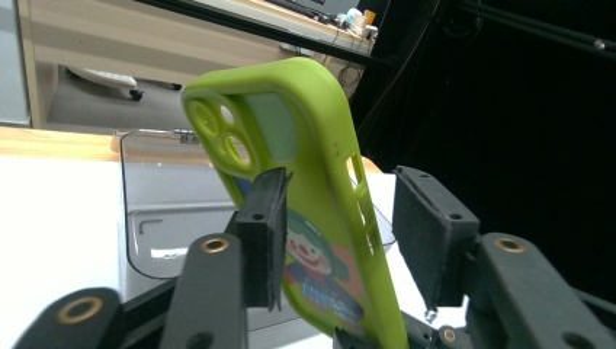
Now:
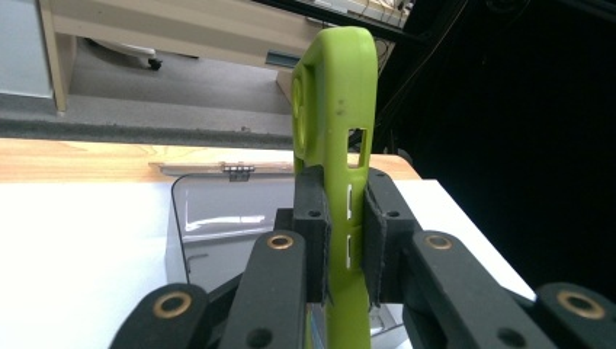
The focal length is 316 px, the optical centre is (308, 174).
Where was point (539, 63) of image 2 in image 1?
[495, 79]
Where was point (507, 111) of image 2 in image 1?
[472, 125]
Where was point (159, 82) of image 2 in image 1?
[139, 111]
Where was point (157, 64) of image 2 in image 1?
[138, 95]
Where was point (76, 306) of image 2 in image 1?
[20, 256]
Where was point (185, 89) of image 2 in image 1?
[165, 118]
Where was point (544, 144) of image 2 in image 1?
[507, 153]
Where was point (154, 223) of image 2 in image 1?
[110, 193]
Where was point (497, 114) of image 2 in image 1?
[463, 128]
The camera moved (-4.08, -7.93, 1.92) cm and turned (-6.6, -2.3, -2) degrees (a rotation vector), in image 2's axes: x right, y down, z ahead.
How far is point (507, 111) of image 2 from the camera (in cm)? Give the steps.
In image 1: (472, 125)
Lens distortion: small
Without the rotation = (472, 125) rotated by (6.6, 2.3, 2) degrees = (495, 92)
Parallax in y = 92 - 111 = -19 px
Pixels from centre = 92 - 174 = -82 px
Depth = (focal length * move down - pixels from centre * move ahead) / parallax = (316 * (-7.93) - (-82) * 1.92) / (-19) = (-2505.88 - (-157.44)) / (-19) = -2348.44 / (-19) = 123.6 cm
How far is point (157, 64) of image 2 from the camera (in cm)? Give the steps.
In image 1: (138, 95)
Lens distortion: small
Without the rotation = (138, 95) rotated by (6.6, 2.3, 2) degrees = (152, 51)
Parallax in y = 51 - 64 = -13 px
Pixels from centre = 51 - 174 = -123 px
Depth = (focal length * move down - pixels from centre * move ahead) / parallax = (316 * (-7.93) - (-123) * 1.92) / (-13) = (-2505.88 - (-236.16)) / (-13) = -2269.72 / (-13) = 174.6 cm
